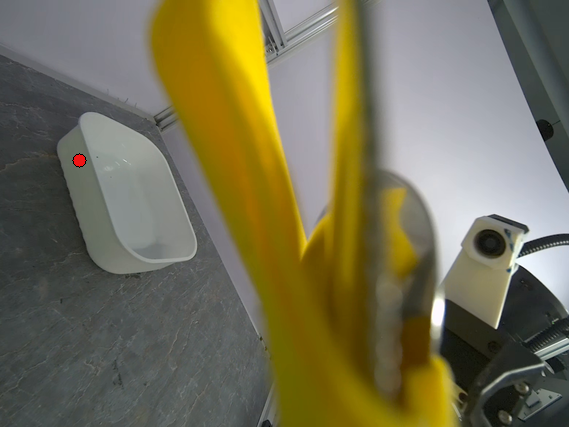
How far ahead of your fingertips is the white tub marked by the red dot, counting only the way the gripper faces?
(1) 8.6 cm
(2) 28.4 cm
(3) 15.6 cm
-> 2
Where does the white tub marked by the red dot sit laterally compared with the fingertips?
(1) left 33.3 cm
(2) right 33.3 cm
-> 1
